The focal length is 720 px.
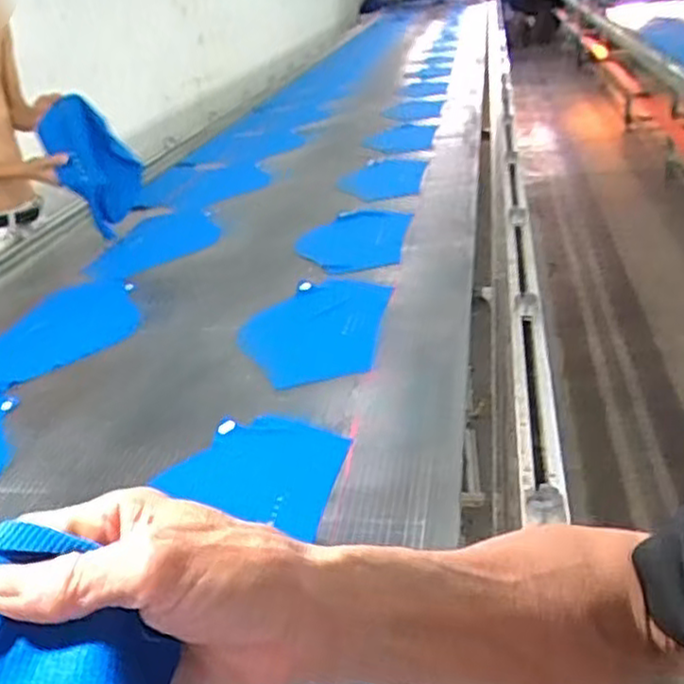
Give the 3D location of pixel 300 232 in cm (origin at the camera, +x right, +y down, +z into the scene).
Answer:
(-9.0, -23.8, 157.8)

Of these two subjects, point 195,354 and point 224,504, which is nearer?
point 224,504

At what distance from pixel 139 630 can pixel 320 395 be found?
86.9 cm

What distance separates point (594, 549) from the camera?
0.381 meters

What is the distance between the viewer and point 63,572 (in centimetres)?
25.5

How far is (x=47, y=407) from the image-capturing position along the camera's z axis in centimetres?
123.5

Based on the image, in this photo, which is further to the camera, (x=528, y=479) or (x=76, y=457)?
(x=76, y=457)

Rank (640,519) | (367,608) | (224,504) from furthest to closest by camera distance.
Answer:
(640,519) > (224,504) > (367,608)

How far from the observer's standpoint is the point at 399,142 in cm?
222.8

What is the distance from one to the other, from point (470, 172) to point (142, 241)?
2.894ft

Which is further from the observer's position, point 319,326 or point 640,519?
point 640,519

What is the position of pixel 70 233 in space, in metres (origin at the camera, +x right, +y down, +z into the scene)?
(-0.672, -0.268, 1.786)

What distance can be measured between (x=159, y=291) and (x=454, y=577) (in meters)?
1.257

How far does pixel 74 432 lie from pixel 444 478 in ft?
1.802

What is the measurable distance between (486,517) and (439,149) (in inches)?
42.38

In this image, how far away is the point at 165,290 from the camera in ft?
4.870

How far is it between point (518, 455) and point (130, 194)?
50.44 inches

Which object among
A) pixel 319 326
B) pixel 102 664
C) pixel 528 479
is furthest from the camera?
pixel 319 326

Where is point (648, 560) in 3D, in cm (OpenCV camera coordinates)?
(15.5, 11.0, 36.4)

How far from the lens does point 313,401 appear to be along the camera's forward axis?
1.127 m

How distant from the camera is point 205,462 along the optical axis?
40.17 inches

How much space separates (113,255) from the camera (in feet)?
6.113

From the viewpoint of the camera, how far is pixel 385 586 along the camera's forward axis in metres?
0.296
